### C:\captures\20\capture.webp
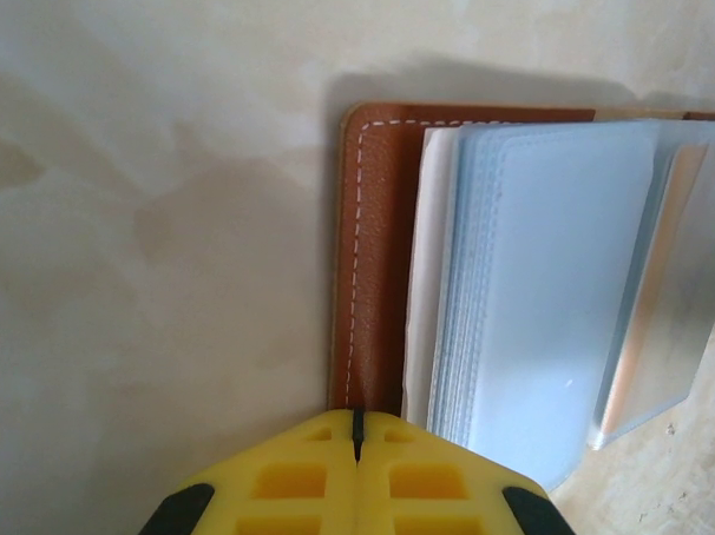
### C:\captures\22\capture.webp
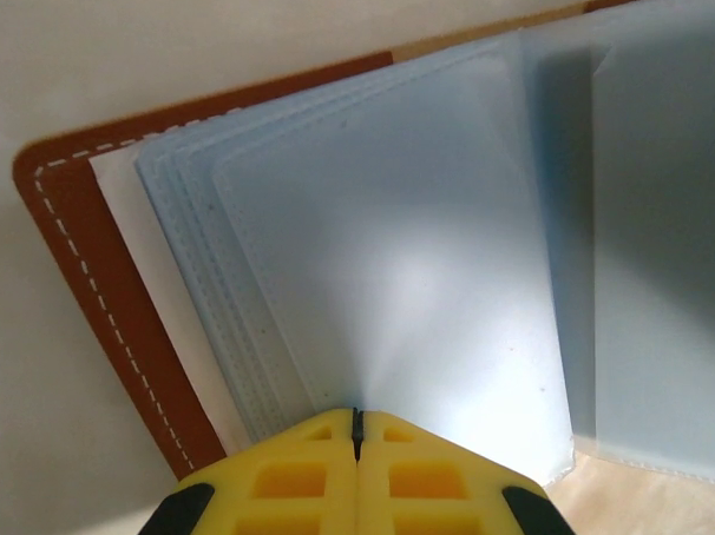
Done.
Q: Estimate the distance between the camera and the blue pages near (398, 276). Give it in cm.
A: Approximately 8.9 cm.
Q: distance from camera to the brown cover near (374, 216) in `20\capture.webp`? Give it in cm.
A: Approximately 7.9 cm.
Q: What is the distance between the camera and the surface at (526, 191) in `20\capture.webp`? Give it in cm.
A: Approximately 7.8 cm.
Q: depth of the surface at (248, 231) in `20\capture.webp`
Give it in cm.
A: Approximately 7.2 cm.
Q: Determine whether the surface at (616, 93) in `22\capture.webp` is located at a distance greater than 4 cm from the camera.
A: Yes.
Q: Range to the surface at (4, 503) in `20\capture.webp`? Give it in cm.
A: Approximately 6.6 cm.
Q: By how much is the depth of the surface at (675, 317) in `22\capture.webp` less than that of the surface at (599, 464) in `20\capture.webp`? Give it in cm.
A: 8.6 cm.
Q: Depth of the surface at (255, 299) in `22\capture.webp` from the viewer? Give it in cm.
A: Approximately 7.9 cm.
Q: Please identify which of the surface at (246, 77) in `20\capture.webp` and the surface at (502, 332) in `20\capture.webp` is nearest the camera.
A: The surface at (246, 77) in `20\capture.webp`.
